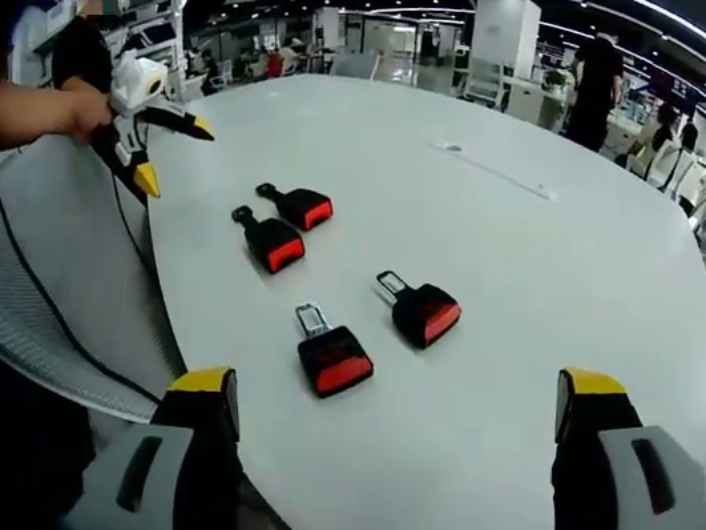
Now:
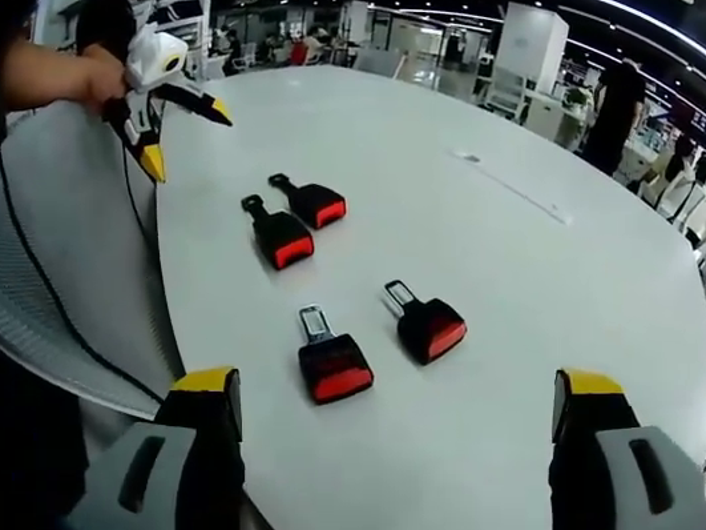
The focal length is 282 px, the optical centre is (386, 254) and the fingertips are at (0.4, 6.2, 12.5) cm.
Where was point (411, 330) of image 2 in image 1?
[405, 317]
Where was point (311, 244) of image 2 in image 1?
[302, 245]
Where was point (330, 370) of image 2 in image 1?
[330, 362]
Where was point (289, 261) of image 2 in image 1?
[282, 264]
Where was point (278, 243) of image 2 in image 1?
[270, 247]
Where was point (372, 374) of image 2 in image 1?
[372, 363]
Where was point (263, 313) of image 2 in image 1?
[260, 316]
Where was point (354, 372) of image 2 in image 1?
[353, 362]
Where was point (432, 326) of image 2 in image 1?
[425, 310]
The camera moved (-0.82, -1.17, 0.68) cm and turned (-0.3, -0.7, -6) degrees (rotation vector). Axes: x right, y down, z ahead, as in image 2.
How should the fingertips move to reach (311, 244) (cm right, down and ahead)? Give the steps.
Same point in image 1: (302, 245)
Lens distortion: small
Without the rotation = (302, 245) rotated by (0.3, 0.7, 6) degrees = (307, 235)
Shift in y = 235 - 244 = -9 px, too small to triangulate
Depth by eye ≈ 31.9 cm
Right of the camera ≈ -8.7 cm
Down from the camera ≈ -1.2 cm
From the fingertips = (right, down, depth) - fingertips = (-8.7, -1.2, 31.9) - (0.4, 6.2, 12.5) = (-9.1, -7.4, 19.4) cm
Between the fingers? no
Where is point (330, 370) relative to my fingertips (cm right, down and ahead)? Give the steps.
Same point in image 1: (330, 362)
Lens distortion: too large to triangulate
Depth by eye ≈ 20.6 cm
Right of the camera ≈ -4.4 cm
Down from the camera ≈ 9.2 cm
From the fingertips = (right, down, depth) - fingertips = (-4.4, 9.2, 20.6) - (0.4, 6.2, 12.5) = (-4.8, 3.0, 8.1) cm
Between the fingers? no
